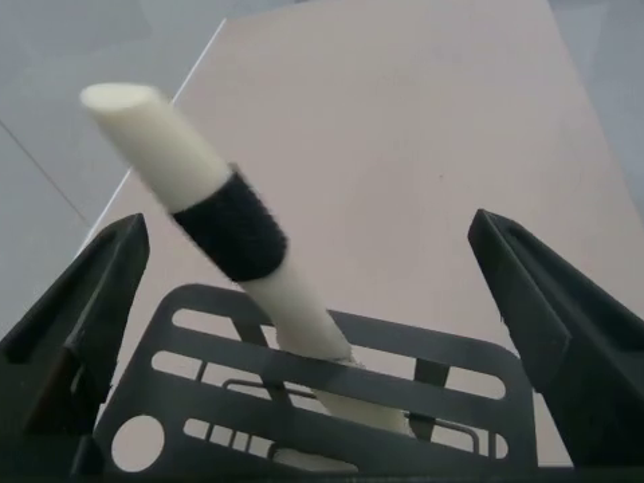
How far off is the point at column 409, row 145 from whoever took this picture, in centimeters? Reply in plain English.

The range from the camera to the point at column 409, row 145 is 51.3 cm.

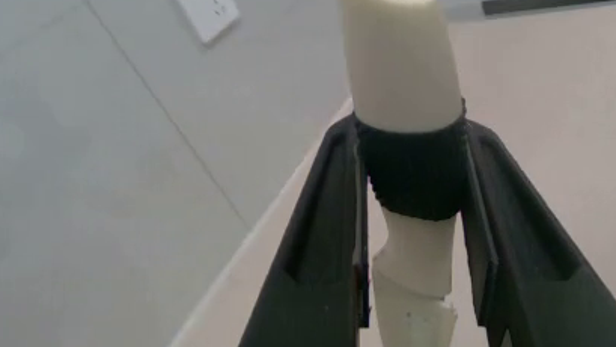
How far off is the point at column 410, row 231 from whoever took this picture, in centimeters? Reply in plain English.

The range from the camera to the point at column 410, row 231 is 11.2 cm.

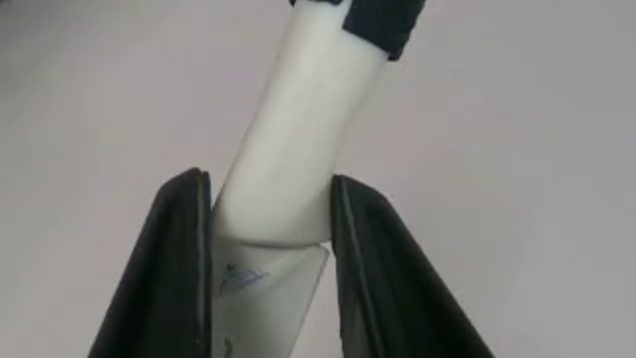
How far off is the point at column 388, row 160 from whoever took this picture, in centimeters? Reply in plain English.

The range from the camera to the point at column 388, row 160 is 39.0 cm.

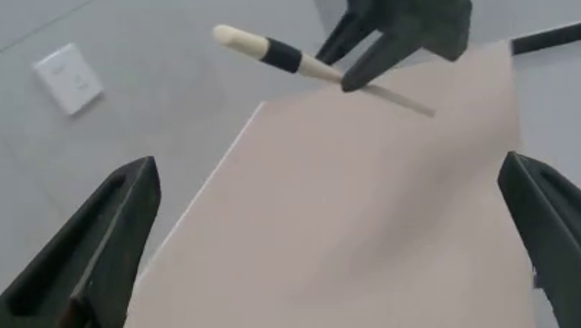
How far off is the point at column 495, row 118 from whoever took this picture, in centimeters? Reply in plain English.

The range from the camera to the point at column 495, row 118 is 73.5 cm.

